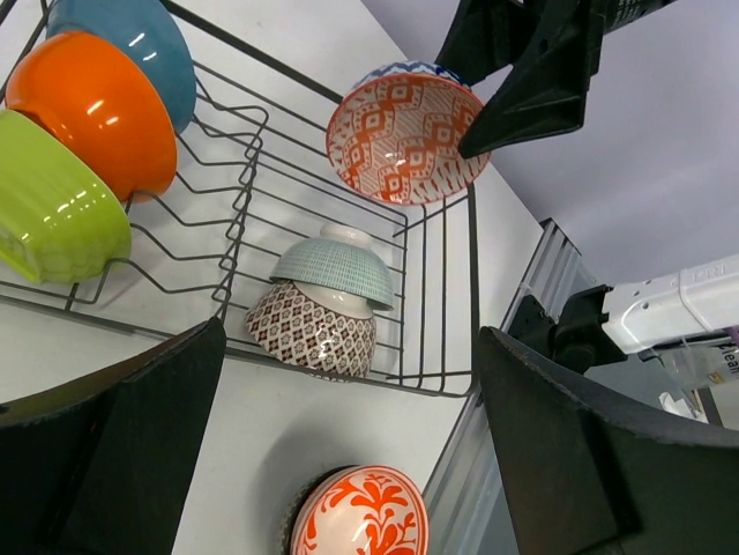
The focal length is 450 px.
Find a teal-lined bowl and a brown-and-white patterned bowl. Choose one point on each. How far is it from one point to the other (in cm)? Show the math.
Teal-lined bowl: at (337, 259), depth ≈ 35.0 cm
Brown-and-white patterned bowl: at (296, 323), depth ≈ 33.5 cm
Difference in the image plane ≈ 5.6 cm
Depth difference = 35.0 - 33.5 = 1.5 cm
Straight-line distance = √(difference in the image plane² + depth difference²) = √(5.6² + 1.5²) = 5.8 cm
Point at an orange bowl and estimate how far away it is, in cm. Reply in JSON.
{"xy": [75, 86], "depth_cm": 26.5}
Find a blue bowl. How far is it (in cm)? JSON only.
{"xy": [140, 26], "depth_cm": 29.6}
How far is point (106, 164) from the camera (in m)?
0.280
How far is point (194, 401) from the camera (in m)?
0.125
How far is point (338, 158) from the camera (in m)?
0.330
